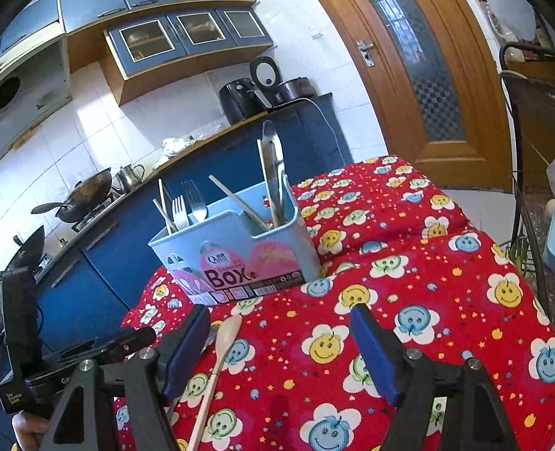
From the viewpoint of this photo, the point at (239, 163) is 39 inches away.
From the viewpoint of this photo, the point at (309, 177) is 51 inches away.
From the viewpoint of this photo, the point at (278, 244) is 9 inches away.
From the viewpoint of this photo, the point at (240, 119) is 49 inches away.
From the viewpoint of this photo, the point at (315, 226) is 13 inches away.
From the viewpoint of this photo, the point at (287, 172) is 46 inches away.
The z-distance from the camera to the point at (113, 376) is 2 inches.
